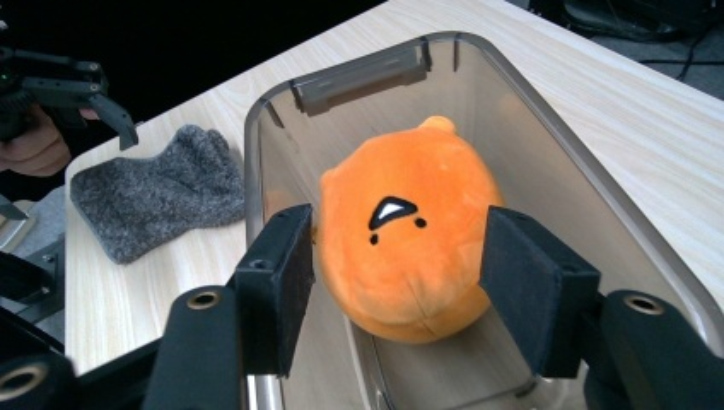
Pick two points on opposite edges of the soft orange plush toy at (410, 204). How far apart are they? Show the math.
Physical span: about 13.0 cm
Edges: (398, 339), (417, 129)
Apparent span = sqrt((417 - 398)^2 + (339 - 129)^2) = 211 px
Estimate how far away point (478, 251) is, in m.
0.191
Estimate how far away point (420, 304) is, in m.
0.183
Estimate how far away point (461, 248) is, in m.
0.187
